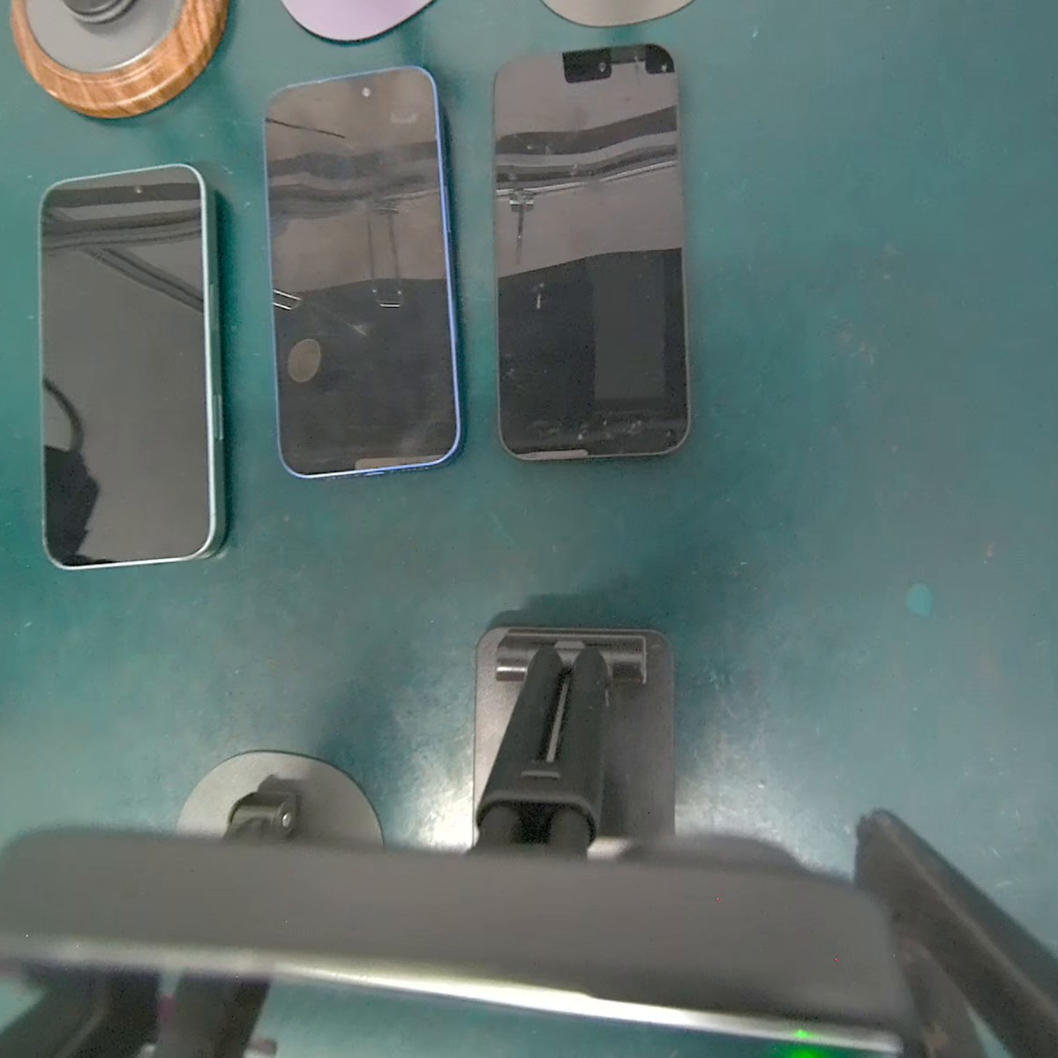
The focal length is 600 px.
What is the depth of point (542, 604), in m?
0.22
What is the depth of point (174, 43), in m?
0.25
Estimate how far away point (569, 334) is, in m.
0.23
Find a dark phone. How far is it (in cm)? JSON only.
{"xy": [586, 107], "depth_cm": 23.5}
